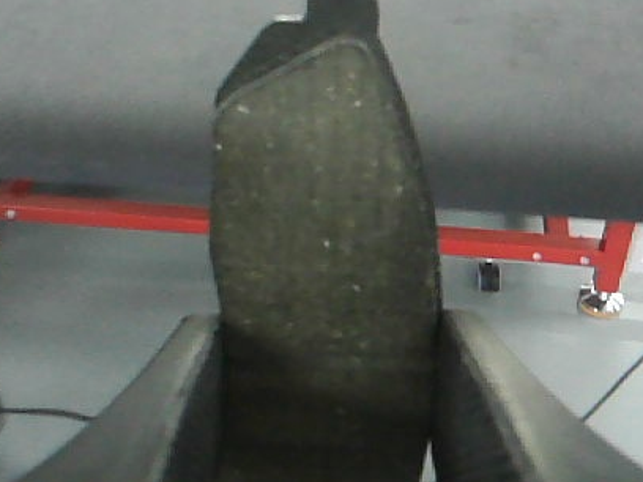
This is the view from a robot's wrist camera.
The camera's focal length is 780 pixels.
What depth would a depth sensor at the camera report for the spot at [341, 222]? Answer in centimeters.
The spot at [341, 222] sits about 11.7 centimeters away.

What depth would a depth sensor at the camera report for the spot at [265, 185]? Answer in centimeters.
The spot at [265, 185] sits about 11.5 centimeters away.

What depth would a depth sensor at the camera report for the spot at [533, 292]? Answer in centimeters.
The spot at [533, 292] sits about 165.8 centimeters away.

